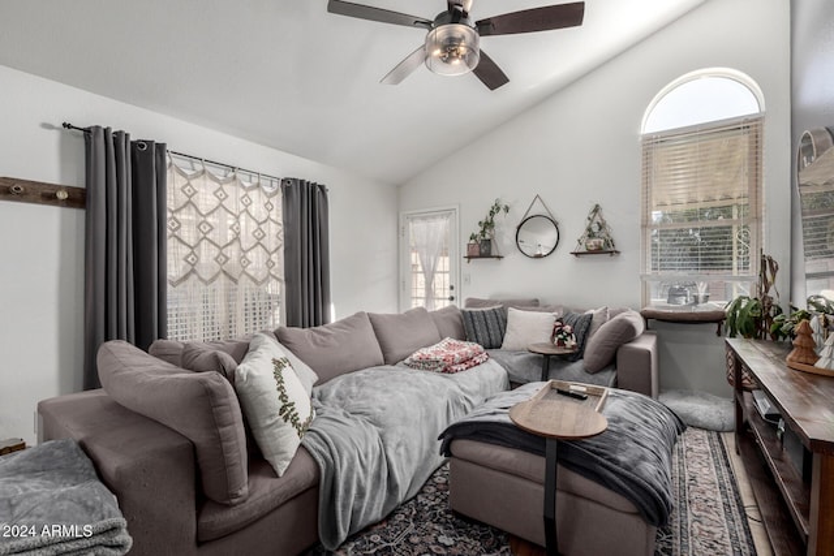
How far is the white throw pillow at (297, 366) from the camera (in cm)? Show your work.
Edge pixels: (280, 343), (312, 394)
Physical span ≈ 34.4 cm
Span in the image = √((312 - 280)² + (394 - 343)²) = 60 px
Focal length ≈ 390 px
Distance from the camera = focal length × physical span / span in the image = 390 × 34.4 / 60 = 223.6 cm
